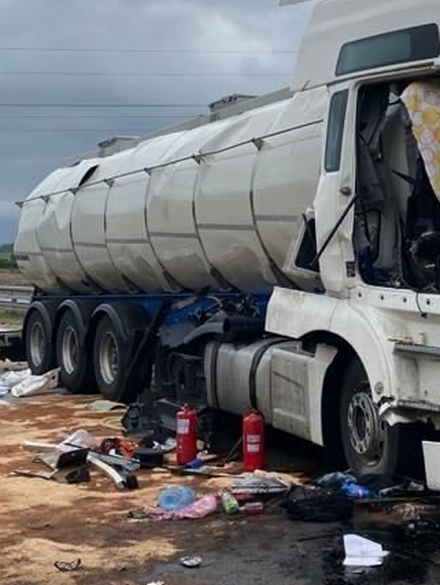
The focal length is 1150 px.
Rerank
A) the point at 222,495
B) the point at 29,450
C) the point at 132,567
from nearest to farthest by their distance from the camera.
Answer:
the point at 132,567
the point at 222,495
the point at 29,450

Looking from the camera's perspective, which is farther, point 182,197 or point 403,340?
point 182,197

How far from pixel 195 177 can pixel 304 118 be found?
8.52 ft

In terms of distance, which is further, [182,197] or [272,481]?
[182,197]

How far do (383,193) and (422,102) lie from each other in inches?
32.5

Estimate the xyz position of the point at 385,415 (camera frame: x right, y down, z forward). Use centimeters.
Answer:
(109, 81, 755)

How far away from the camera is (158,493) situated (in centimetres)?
876

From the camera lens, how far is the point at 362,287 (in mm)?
8028

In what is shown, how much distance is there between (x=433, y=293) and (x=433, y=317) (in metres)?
0.15

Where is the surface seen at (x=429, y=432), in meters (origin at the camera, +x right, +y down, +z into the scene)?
(1.42, 0.94, 7.74)

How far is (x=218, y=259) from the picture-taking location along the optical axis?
11.3 m

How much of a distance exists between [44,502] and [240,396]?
218cm

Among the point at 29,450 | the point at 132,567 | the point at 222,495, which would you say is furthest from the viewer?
the point at 29,450

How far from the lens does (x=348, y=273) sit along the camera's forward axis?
818 centimetres

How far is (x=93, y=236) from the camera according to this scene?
1470cm

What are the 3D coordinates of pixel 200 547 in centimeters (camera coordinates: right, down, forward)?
(-11, 156, 718)

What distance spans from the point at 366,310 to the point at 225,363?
271 cm

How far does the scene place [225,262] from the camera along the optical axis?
36.7 ft

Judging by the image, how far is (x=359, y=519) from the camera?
7607mm

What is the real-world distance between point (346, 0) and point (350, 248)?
189 centimetres

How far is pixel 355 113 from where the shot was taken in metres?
8.15

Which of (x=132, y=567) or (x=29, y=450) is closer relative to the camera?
(x=132, y=567)

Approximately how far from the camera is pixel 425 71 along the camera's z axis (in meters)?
7.52
